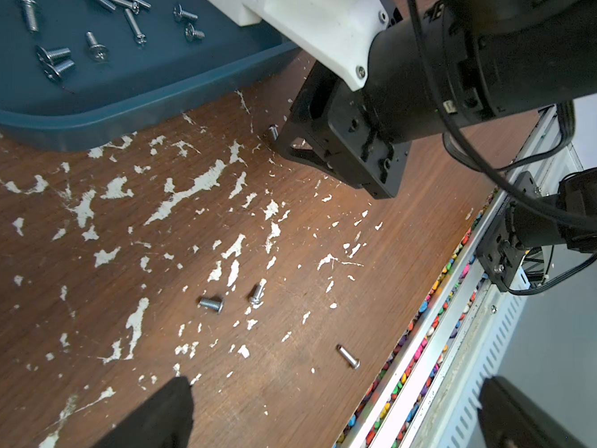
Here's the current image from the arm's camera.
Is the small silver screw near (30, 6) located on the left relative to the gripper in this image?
Yes
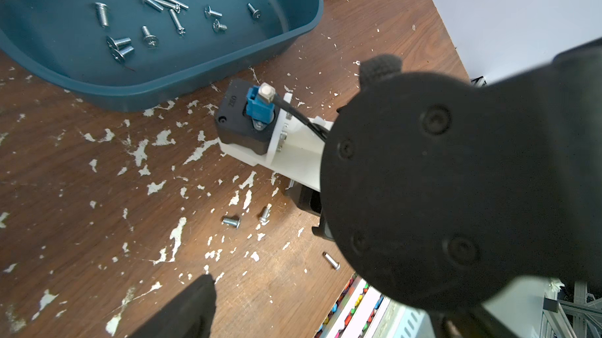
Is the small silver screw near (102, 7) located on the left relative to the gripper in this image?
Yes
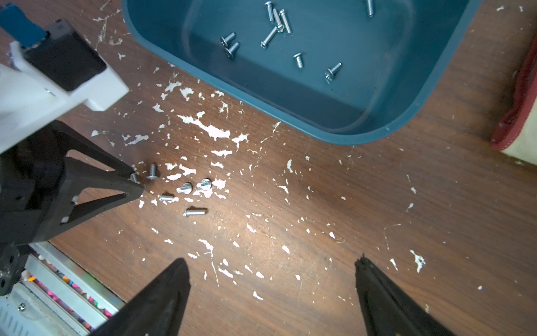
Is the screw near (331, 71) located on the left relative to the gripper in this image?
No
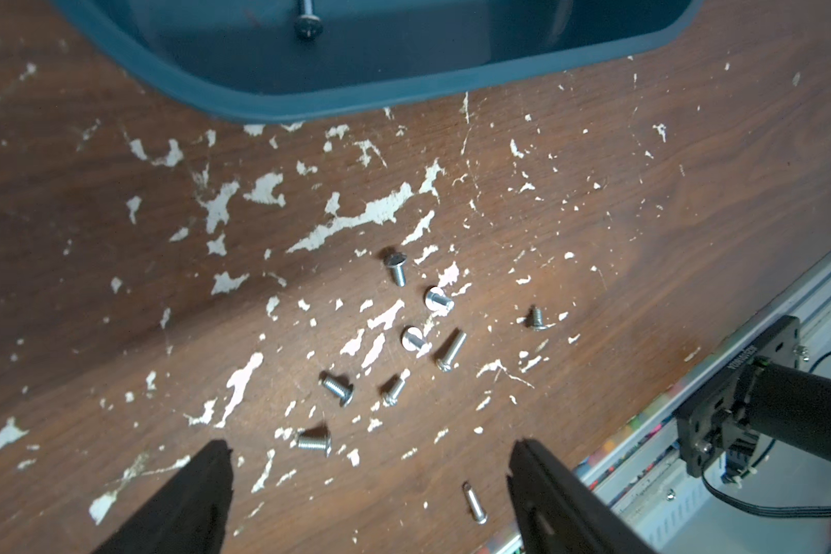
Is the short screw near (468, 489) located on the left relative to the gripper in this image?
No
